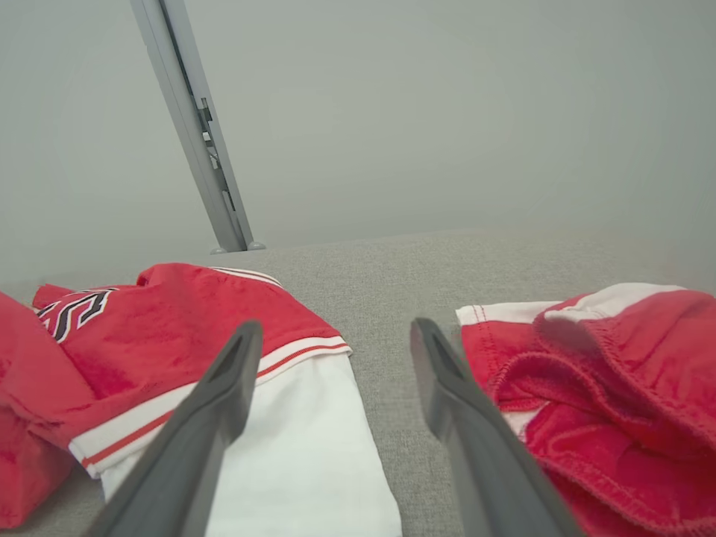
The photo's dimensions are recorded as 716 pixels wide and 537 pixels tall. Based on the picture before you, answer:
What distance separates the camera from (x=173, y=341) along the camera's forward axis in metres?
0.195

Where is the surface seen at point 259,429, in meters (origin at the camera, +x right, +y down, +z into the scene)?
(-0.052, 0.084, 0.184)

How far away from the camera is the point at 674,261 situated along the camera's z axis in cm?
34.9

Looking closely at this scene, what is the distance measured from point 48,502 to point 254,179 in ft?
1.914

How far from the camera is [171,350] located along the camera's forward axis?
0.623ft

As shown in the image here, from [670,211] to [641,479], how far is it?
0.695 m

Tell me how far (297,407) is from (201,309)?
89mm

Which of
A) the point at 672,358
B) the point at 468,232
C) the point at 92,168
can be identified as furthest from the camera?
the point at 92,168

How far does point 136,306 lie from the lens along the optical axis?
0.199 meters

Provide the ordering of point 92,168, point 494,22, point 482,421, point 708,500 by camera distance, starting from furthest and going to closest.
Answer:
point 92,168
point 494,22
point 708,500
point 482,421

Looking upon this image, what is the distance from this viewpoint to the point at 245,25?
55.1 centimetres

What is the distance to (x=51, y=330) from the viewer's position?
0.624 ft

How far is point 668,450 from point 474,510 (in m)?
0.149

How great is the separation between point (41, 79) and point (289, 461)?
0.744m

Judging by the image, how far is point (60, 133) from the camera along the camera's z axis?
61.7 cm

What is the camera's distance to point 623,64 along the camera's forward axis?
0.563 metres

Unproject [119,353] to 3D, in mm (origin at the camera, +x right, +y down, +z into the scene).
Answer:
(-122, 43, 177)

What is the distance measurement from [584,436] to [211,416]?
0.177m

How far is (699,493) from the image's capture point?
13.6 centimetres

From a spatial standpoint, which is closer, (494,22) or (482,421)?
(482,421)

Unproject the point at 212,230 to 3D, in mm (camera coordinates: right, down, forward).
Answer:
(-289, -77, 721)

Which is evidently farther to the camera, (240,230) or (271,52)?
(240,230)

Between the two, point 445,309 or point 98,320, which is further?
point 445,309
